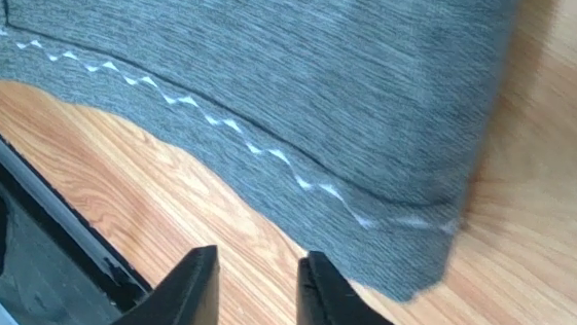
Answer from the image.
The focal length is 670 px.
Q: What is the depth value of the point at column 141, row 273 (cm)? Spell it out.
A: thirty-one centimetres
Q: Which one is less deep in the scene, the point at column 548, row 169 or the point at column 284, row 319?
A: the point at column 548, row 169
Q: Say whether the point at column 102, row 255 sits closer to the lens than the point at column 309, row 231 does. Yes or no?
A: no
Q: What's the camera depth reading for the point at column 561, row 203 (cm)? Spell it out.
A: sixteen centimetres
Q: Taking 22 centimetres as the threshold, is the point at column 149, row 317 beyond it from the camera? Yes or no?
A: no
